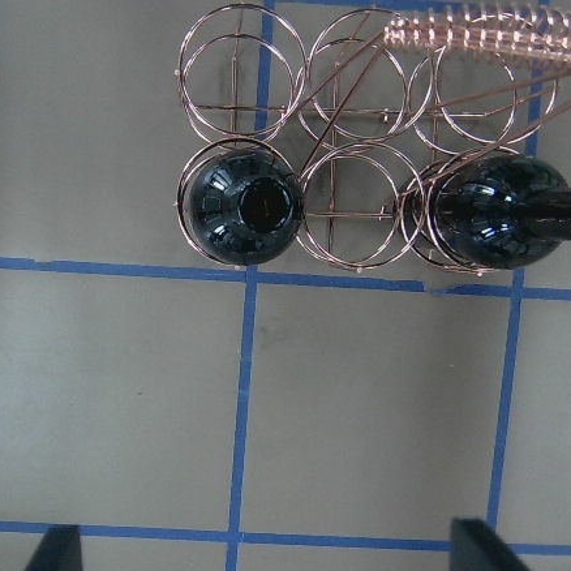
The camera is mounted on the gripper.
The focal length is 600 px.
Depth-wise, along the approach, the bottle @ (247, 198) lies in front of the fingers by 12.0 cm.
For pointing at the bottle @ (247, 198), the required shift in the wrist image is up.
